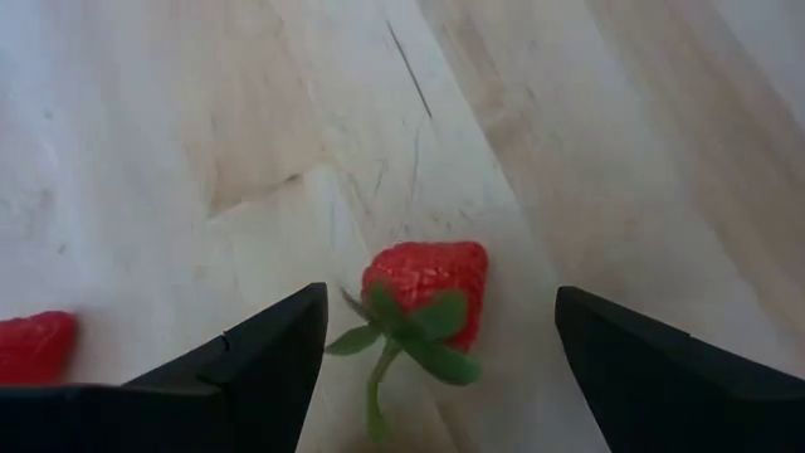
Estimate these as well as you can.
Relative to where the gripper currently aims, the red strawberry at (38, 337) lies 12.0 cm left and 1.6 cm down.
